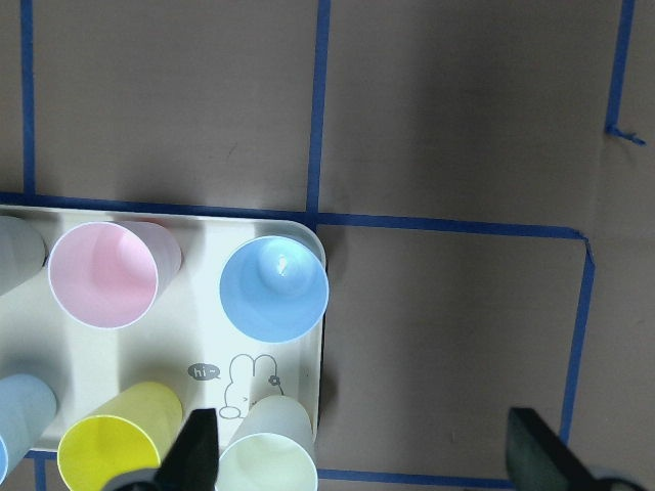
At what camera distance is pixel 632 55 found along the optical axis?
37.2cm

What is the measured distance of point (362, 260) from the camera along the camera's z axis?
15.80 inches

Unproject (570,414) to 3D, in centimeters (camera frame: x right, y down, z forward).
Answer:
(21.3, 15.2, 42.2)

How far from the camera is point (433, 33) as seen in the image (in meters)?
0.371

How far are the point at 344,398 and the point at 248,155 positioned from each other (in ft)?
0.745

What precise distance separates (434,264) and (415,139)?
0.345ft

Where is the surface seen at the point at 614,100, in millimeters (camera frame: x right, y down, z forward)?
(227, -116, 378)

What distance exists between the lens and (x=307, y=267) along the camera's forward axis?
0.399m

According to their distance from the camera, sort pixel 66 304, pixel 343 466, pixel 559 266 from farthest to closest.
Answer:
pixel 343 466 > pixel 559 266 > pixel 66 304

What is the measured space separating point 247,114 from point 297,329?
0.178m

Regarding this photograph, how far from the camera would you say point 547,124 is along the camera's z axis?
0.381 metres

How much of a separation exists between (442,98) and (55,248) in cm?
30.7

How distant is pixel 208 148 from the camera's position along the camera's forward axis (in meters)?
0.387

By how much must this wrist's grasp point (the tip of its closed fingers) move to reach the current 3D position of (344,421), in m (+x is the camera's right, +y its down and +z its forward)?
(-0.001, 0.101, 0.265)

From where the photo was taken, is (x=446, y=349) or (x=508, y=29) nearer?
(x=508, y=29)

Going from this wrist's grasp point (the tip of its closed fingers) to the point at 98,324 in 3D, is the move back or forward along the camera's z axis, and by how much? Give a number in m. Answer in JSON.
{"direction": "forward", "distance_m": 0.166}

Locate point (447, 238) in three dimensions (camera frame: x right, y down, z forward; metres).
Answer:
(0.097, -0.005, 0.397)

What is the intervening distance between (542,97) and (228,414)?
1.244ft

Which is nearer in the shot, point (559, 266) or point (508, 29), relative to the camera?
point (508, 29)

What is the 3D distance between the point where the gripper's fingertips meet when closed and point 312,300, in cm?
21.0

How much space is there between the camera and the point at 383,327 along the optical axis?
1.347 ft

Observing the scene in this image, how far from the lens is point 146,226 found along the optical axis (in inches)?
14.43

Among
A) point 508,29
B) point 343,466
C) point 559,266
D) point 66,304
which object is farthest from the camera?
point 343,466

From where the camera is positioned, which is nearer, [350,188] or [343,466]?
[350,188]

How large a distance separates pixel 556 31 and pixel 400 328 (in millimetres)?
270

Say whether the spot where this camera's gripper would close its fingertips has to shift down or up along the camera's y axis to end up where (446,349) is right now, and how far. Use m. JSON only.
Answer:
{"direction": "down", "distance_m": 0.033}

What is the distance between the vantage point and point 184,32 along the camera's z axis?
372 mm
